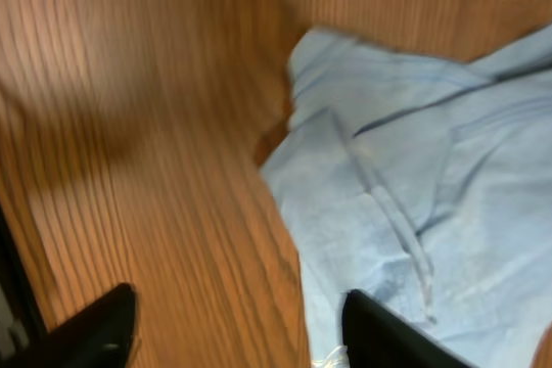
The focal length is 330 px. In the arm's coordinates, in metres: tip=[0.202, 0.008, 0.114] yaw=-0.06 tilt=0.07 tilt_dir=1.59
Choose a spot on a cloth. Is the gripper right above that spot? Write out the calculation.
Cloth: at (414, 172)
Where the gripper would land: (242, 165)
Error right in the picture ~ 0.104 m
Error up in the picture ~ 0.001 m
Picture right, in the arm's axes = (cos(yaw), sin(yaw)) = (cos(-0.06), sin(-0.06)) = (0.998, -0.060)
Picture up, in the arm's axes = (-sin(yaw), cos(yaw)) = (0.060, 0.998)
Move = error right * picture right + error up * picture up = 0.104 * (0.998, -0.060) + 0.001 * (0.060, 0.998) = (0.104, -0.005) m
Target = tip + move = (0.202, 0.008) + (0.104, -0.005) = (0.306, 0.003) m
Length of the move = sqrt(0.104**2 + (-0.005)**2) = 0.104 m
Lined up (within 0.02 m)? 0.104 >= 0.02, so no
